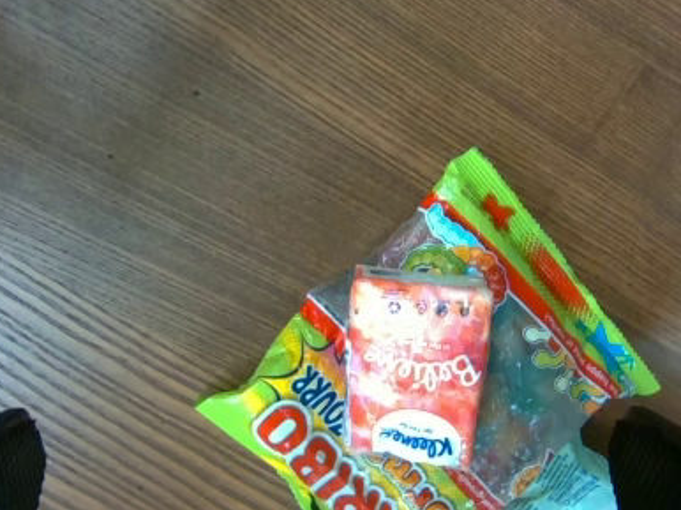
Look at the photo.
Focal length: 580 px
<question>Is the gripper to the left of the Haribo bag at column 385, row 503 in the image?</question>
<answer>Yes</answer>
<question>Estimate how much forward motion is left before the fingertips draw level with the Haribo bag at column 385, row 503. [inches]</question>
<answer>Close to 4.0 inches.</answer>
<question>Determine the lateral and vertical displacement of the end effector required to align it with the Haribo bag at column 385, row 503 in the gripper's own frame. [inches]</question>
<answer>It's 1.0 inches to the right and 5.6 inches down in the gripper's frame.</answer>
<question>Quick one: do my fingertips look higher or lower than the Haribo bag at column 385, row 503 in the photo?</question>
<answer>The fingertips are higher in the photo.</answer>
